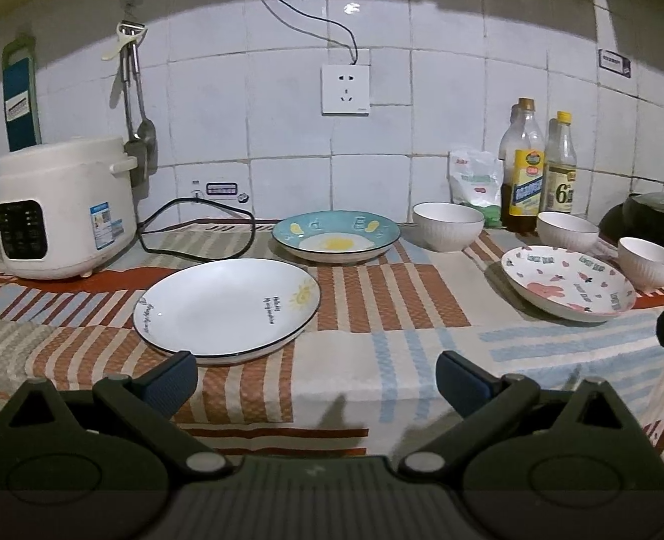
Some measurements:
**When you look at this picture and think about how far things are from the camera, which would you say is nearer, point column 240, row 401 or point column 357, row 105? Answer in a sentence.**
Pretty sure it's point column 240, row 401.

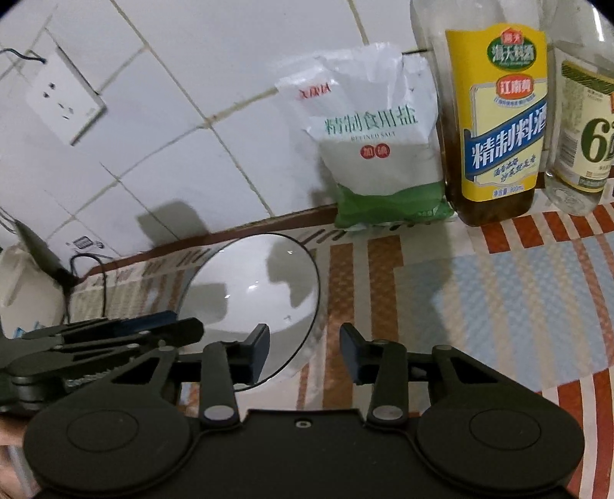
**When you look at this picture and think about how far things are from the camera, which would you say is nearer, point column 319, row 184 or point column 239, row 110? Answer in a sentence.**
Pretty sure it's point column 239, row 110.

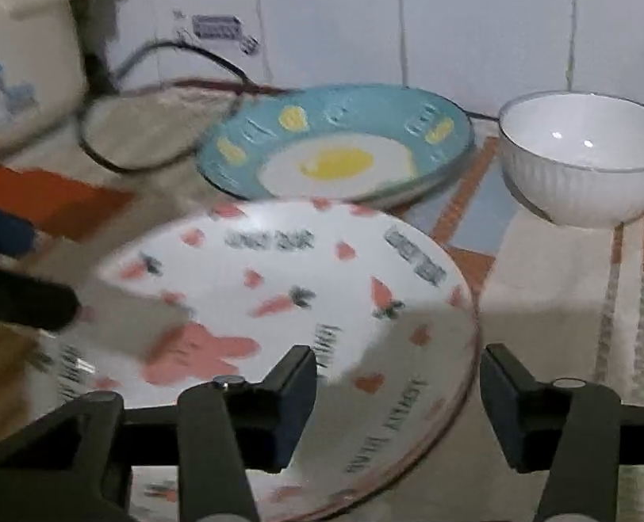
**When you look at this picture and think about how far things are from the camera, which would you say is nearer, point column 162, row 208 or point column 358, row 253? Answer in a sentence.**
Pretty sure it's point column 358, row 253.

